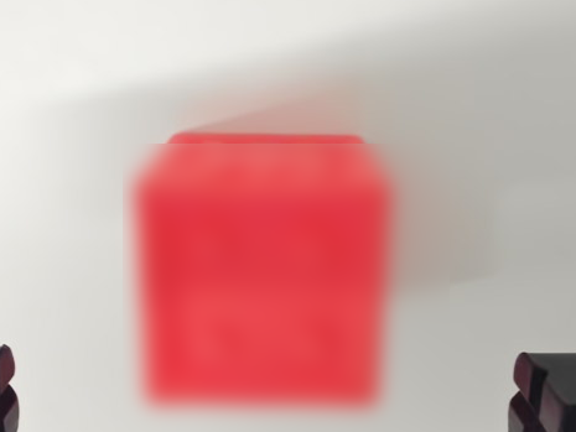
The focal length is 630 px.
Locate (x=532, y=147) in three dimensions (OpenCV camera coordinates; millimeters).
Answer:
(69, -19, 179)

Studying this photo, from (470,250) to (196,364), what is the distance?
0.300ft

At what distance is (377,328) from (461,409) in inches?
1.58

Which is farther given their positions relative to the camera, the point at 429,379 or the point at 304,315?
the point at 429,379

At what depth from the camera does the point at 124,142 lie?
6.94 inches

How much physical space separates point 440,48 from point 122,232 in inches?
4.10

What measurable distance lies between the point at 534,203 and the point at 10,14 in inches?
6.08

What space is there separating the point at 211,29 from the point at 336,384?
0.317ft

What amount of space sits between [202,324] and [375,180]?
0.230ft

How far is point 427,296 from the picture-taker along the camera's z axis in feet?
0.632

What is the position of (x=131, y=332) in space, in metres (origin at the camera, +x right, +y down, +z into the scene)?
(-0.048, 0.036, 0.195)

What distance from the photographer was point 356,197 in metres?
0.133

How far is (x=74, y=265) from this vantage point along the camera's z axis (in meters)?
0.188

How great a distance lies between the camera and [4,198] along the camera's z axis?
0.593 feet

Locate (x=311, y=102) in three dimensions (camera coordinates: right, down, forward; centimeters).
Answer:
(0.7, -3.2, 17.4)

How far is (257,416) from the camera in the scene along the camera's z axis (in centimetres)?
20.5

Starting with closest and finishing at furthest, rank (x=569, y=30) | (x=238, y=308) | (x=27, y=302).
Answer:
(x=238, y=308), (x=569, y=30), (x=27, y=302)

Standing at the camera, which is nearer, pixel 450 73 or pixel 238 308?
pixel 238 308

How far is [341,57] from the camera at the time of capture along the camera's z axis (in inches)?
6.69

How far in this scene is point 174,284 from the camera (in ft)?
0.439

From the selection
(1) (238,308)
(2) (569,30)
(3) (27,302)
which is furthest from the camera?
(3) (27,302)

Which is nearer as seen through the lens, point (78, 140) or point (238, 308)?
point (238, 308)

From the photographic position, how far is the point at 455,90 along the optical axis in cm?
17.3
